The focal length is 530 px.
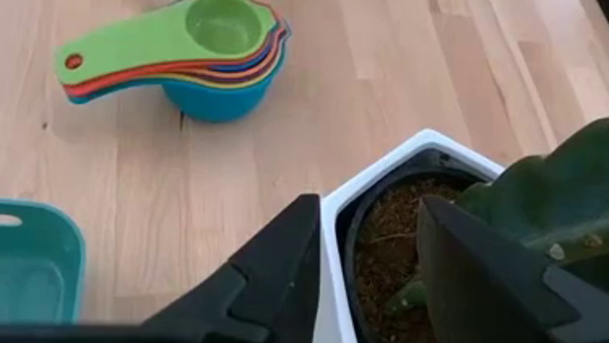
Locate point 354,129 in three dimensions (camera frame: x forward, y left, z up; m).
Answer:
(0.416, -0.040, 0.034)

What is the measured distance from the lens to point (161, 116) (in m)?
0.372

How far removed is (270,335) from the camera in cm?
6.0

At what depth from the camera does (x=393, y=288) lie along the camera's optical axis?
0.769 feet

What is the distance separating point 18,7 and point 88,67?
12.3 centimetres

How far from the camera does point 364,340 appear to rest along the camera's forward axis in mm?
211

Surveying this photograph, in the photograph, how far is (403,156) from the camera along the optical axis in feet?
0.801

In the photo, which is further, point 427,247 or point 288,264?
point 427,247

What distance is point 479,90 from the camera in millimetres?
474

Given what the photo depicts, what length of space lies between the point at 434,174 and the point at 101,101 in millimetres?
235

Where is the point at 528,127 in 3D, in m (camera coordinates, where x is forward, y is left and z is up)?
(0.472, -0.206, 0.040)

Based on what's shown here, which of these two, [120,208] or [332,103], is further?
[332,103]

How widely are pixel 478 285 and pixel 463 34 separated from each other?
467 mm

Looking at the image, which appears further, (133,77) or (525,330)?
(133,77)

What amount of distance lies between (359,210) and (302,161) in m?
0.161

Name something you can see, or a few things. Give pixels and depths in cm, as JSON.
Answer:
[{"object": "green cup", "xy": [218, 25], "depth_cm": 34.0}]

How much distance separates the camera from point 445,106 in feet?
1.489

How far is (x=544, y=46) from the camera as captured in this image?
52.7cm
